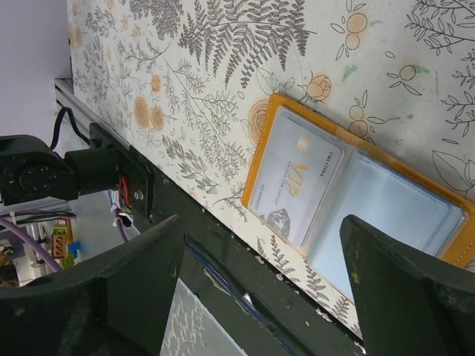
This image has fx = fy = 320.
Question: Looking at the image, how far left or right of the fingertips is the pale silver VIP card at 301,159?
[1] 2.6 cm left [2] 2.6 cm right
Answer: 2

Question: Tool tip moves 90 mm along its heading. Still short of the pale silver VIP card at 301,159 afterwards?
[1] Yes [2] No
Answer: 2

